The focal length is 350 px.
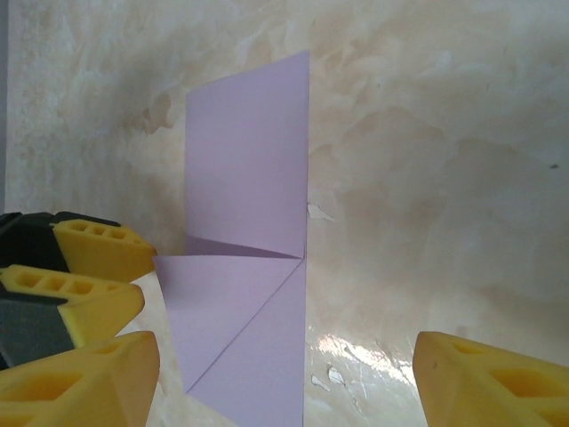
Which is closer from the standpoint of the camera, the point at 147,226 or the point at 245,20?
the point at 245,20

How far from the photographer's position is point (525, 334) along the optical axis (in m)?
0.107

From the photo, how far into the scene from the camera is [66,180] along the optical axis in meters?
0.388

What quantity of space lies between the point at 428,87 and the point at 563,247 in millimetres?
68

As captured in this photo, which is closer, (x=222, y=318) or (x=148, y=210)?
(x=222, y=318)

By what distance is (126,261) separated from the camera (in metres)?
0.222

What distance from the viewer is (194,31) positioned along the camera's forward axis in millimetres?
224

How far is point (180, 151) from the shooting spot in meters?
0.235

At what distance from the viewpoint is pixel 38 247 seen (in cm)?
21.0

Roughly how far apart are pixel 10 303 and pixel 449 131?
0.192 meters

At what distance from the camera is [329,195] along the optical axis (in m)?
0.155

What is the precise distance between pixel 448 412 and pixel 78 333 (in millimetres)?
157

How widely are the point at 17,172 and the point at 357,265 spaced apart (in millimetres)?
609

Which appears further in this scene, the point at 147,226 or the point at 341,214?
the point at 147,226

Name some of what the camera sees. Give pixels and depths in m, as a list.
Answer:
- paper (249, 152): 0.190 m

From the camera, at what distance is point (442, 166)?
0.405ft

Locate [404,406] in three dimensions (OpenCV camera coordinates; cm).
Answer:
(4.6, 7.2, 13.2)

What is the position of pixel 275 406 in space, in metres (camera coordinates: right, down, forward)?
(-0.005, 0.096, 0.177)
